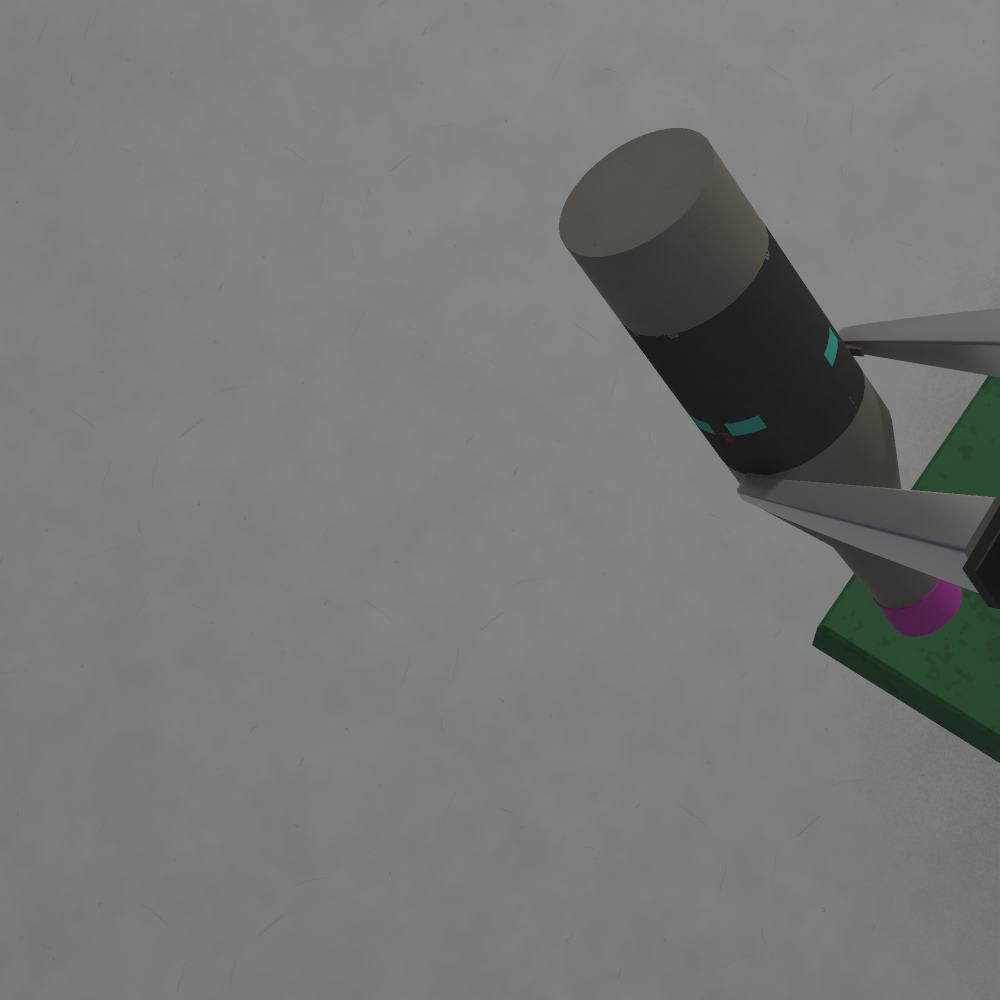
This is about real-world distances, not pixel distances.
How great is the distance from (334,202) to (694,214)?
57.32 inches

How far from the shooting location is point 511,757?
2196mm

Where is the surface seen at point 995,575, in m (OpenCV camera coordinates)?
(0.160, 0.024, 0.921)

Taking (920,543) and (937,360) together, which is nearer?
(920,543)

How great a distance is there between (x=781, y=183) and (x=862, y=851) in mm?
576

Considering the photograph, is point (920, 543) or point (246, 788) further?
point (246, 788)

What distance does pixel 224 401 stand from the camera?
7.575 ft

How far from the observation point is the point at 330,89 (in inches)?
95.16

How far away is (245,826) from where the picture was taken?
2.176 meters

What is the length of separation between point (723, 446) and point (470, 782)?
47.33 inches

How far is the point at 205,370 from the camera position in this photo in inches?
91.31

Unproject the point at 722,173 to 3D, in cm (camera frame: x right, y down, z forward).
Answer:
(7.5, -11.0, 95.6)

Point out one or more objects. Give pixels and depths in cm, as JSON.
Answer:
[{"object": "bottle", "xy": [740, 339], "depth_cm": 97.2}]

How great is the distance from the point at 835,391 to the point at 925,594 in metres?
0.114

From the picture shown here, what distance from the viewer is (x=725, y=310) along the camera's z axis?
96.4 centimetres

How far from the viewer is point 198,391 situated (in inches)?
91.03

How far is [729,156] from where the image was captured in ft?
7.848

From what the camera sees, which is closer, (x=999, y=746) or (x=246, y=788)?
(x=999, y=746)
